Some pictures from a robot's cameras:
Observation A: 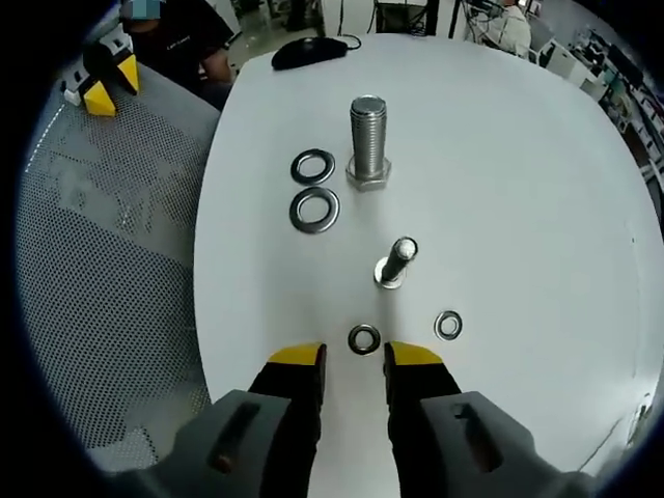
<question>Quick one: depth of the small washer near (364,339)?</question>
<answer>126 mm</answer>
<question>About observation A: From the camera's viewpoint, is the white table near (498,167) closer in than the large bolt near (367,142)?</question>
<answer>Nope</answer>
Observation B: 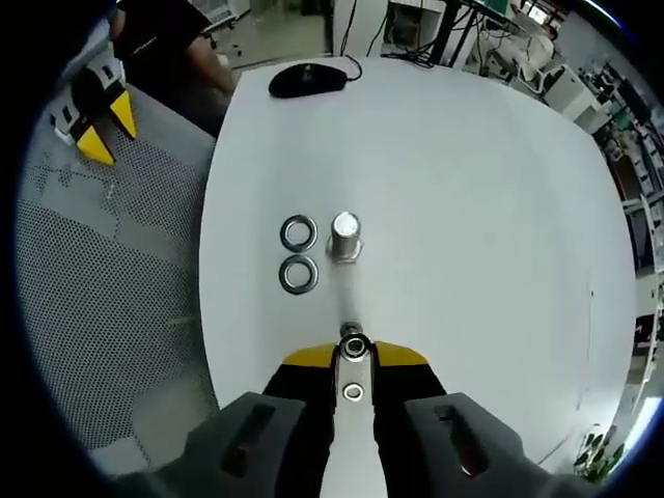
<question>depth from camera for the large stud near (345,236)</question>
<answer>135 mm</answer>
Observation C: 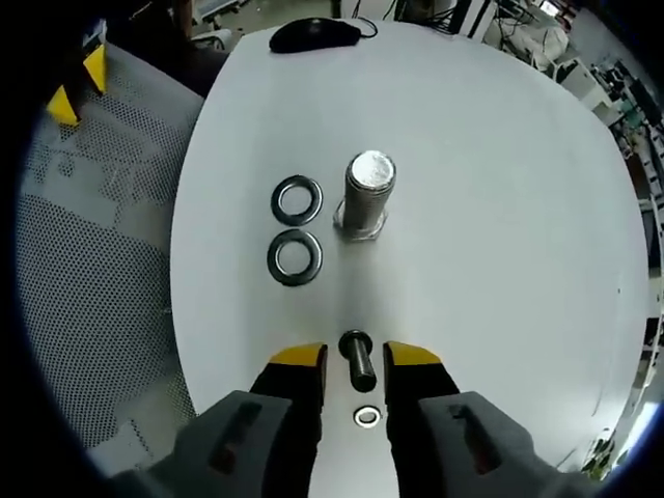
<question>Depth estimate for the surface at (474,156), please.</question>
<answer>153 mm</answer>
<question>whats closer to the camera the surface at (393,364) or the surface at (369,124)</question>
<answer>The surface at (393,364)</answer>
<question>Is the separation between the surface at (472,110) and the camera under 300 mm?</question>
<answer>Yep</answer>
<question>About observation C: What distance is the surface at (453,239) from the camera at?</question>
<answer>141 mm</answer>
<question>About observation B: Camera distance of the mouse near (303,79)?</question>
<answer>231 mm</answer>
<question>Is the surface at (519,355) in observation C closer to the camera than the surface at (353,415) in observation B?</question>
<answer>Yep</answer>
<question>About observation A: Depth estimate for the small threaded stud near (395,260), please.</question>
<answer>85 mm</answer>
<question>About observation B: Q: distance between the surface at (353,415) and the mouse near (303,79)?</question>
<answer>403 mm</answer>
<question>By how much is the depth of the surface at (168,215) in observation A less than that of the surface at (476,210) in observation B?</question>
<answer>51 mm</answer>
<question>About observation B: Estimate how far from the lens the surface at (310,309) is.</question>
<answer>189 mm</answer>
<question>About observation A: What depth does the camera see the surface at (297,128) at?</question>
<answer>181 mm</answer>
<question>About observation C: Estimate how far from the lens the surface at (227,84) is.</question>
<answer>172 mm</answer>
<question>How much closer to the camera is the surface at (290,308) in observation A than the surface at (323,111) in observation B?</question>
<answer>107 mm</answer>
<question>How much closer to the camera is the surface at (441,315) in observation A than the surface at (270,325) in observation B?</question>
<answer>60 mm</answer>
